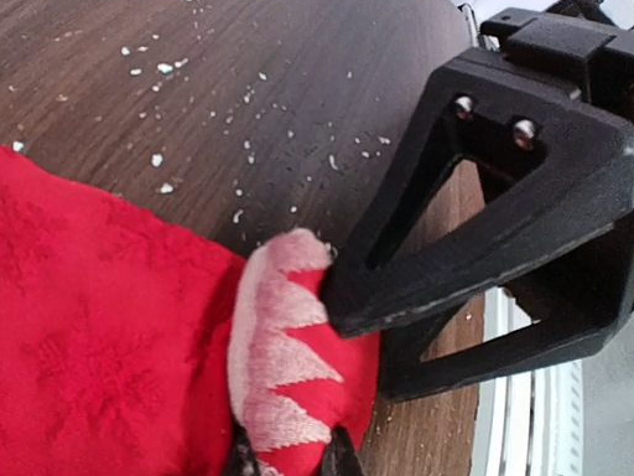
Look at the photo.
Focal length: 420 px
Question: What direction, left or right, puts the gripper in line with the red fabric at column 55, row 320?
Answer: Left.

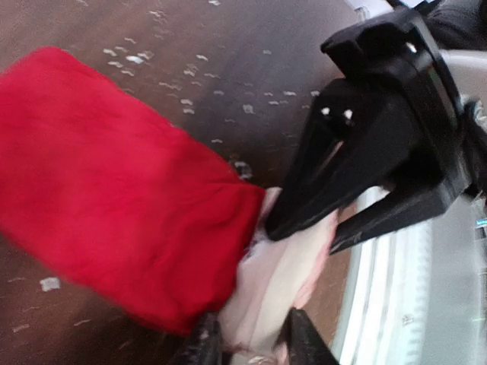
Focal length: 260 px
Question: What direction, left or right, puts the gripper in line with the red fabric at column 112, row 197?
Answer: Left.

